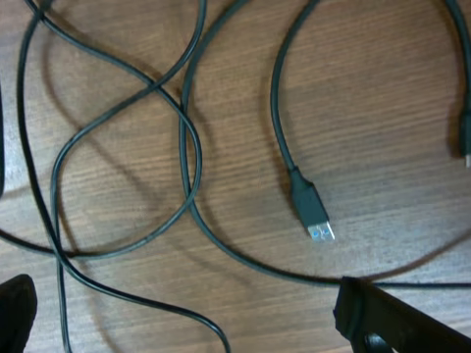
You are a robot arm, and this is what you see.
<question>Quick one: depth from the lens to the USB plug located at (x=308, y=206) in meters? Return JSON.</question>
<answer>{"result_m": 0.180}</answer>
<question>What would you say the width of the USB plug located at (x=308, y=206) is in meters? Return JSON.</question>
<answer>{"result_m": 0.014}</answer>
